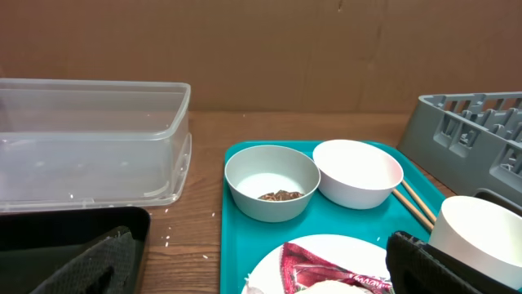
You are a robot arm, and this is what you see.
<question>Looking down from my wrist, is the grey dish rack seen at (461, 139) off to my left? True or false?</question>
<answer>False.</answer>
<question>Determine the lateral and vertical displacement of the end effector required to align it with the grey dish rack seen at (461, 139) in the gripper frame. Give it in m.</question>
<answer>Right by 0.300 m; down by 0.090 m.</answer>
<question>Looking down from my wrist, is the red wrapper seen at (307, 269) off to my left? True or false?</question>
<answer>False.</answer>
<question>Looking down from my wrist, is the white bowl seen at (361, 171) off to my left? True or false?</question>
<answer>False.</answer>
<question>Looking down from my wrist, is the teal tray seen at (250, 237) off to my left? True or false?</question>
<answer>True.</answer>
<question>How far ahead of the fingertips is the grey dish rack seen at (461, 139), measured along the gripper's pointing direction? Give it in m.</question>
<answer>0.290 m.</answer>
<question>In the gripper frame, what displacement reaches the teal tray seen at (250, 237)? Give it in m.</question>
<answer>Left by 0.012 m; down by 0.153 m; forward by 0.157 m.</answer>
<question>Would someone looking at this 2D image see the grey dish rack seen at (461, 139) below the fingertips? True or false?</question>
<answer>False.</answer>
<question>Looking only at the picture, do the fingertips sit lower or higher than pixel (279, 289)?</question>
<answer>Higher.</answer>
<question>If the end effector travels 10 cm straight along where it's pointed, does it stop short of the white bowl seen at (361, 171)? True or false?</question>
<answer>True.</answer>
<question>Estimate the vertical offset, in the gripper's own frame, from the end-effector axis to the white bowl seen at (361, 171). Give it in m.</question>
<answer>Down by 0.137 m.</answer>
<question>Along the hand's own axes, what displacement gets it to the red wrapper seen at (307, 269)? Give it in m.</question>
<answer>Right by 0.043 m; down by 0.138 m; forward by 0.100 m.</answer>
